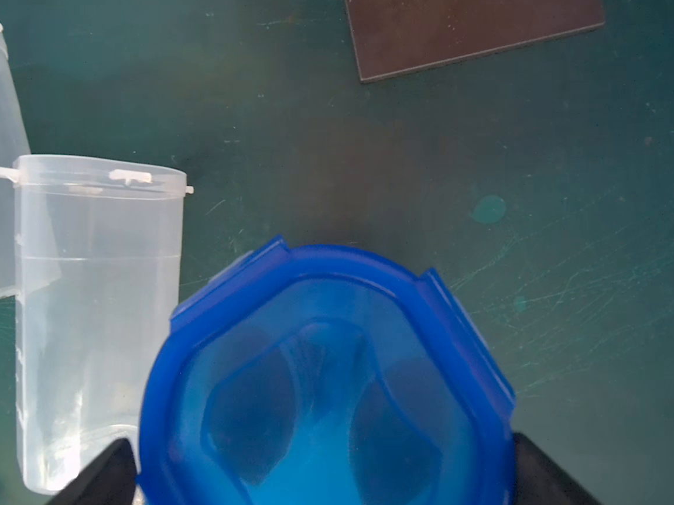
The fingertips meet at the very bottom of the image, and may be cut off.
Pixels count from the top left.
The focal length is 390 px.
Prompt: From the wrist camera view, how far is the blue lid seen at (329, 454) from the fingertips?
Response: 5 mm.

